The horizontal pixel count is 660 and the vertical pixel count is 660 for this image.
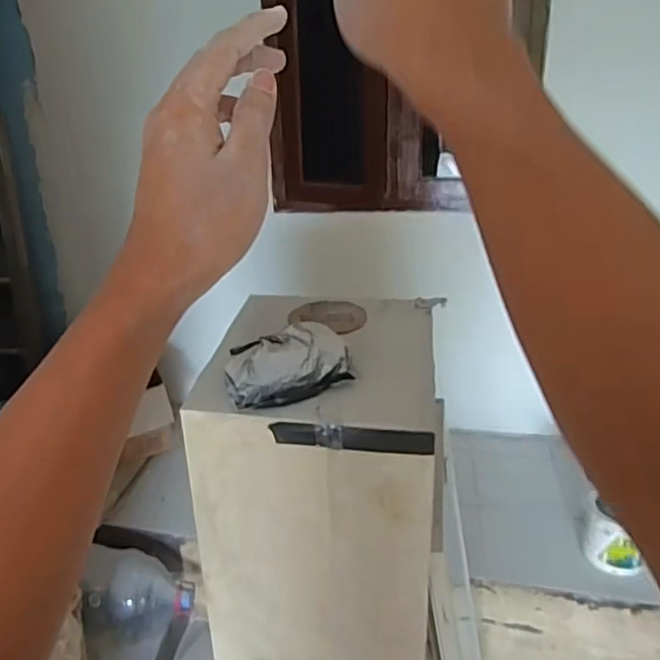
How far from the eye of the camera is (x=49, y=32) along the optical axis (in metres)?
2.10

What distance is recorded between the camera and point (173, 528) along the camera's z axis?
90.07 inches

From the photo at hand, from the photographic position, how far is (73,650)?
1601 mm

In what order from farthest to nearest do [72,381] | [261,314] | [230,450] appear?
1. [261,314]
2. [230,450]
3. [72,381]

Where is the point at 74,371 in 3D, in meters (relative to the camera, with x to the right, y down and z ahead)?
(-0.112, 0.018, 0.252)

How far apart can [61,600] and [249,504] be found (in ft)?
2.95

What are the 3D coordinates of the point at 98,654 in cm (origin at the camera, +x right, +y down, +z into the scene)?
(-78.7, 107.7, 201.8)

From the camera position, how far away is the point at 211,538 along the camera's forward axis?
1182 millimetres

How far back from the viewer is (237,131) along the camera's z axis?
0.950 feet

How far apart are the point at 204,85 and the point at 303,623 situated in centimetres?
120.8

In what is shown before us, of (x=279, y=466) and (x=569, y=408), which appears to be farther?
(x=279, y=466)

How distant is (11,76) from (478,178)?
2427mm

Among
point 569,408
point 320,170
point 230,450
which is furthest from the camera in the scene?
point 320,170

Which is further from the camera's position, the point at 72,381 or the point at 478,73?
the point at 478,73

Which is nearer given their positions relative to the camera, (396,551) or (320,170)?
(396,551)

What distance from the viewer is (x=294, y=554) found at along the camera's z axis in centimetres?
117.5

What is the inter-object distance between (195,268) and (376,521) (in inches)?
36.05

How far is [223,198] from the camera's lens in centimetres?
28.2

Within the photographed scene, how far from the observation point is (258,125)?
0.29 m

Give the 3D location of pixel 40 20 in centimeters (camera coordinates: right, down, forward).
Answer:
(-109.7, -117.5, 206.2)

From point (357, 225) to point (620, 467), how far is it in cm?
200.6

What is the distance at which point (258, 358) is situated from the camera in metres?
1.06

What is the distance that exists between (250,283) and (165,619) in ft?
3.97
